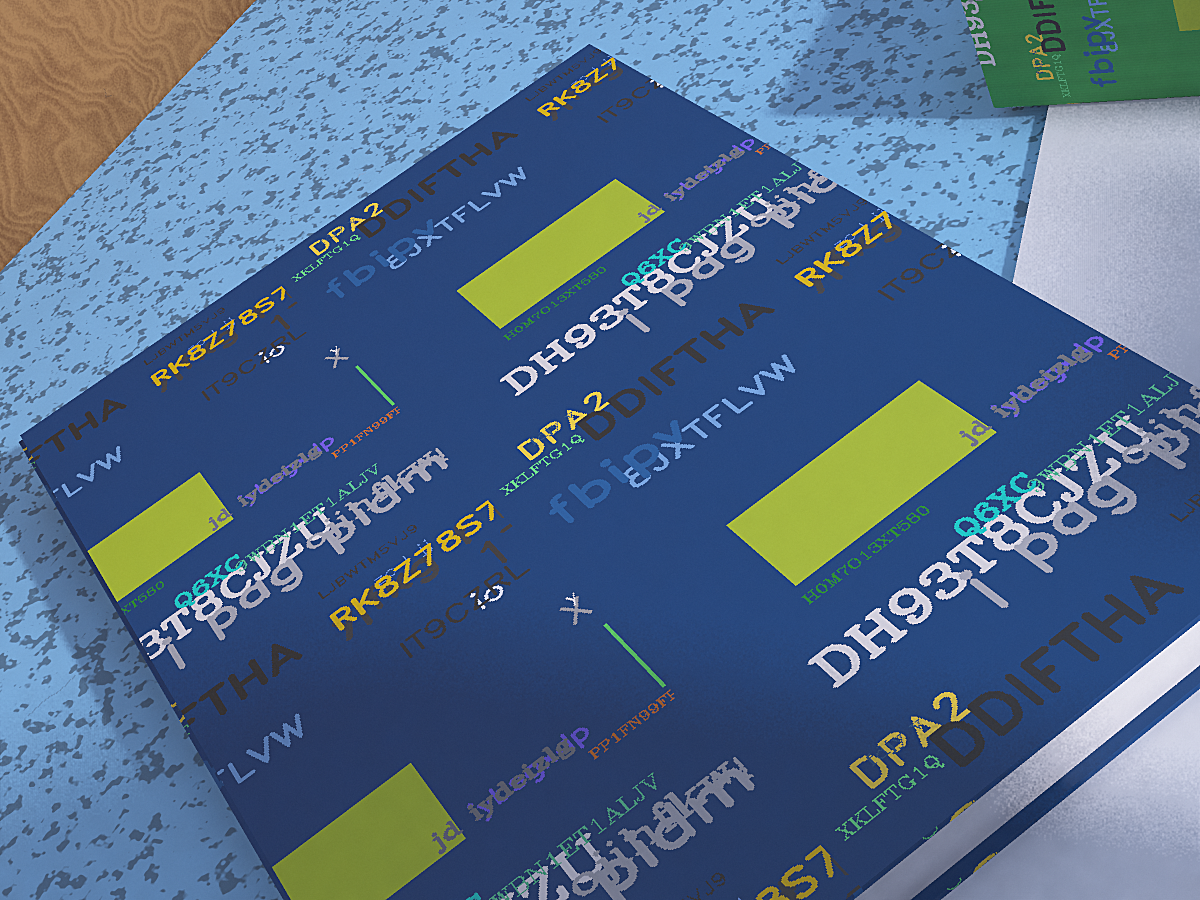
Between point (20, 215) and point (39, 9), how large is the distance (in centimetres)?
6.1

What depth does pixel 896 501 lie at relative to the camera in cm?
26.5

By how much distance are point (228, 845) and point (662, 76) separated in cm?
18.8

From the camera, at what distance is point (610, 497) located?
0.29 meters

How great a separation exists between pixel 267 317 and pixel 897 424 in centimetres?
13.9

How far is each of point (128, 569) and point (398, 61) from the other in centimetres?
17.1

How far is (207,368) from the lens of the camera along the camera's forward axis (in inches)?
14.12

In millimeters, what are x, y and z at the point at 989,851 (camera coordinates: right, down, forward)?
(47, 49, 233)

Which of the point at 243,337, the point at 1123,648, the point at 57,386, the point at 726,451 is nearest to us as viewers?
the point at 1123,648

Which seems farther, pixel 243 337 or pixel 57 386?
pixel 57 386

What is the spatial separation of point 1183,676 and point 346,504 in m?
0.14

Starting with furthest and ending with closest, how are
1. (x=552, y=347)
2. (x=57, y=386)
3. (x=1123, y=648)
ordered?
(x=57, y=386)
(x=552, y=347)
(x=1123, y=648)

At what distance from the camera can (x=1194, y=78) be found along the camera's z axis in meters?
0.32

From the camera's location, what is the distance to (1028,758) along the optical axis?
0.747 feet

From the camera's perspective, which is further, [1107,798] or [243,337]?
[243,337]

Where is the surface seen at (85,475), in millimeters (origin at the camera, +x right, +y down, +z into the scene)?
(-93, 5, 349)

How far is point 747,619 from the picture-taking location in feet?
0.85

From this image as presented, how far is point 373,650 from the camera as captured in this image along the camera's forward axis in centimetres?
28.5

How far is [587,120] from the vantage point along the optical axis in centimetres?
36.9

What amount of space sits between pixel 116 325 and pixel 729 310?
16.1 centimetres

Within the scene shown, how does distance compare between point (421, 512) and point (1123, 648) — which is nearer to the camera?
point (1123, 648)

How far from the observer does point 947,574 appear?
9.92 inches

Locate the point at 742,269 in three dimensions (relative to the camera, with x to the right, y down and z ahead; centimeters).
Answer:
(2.3, -3.0, 31.6)
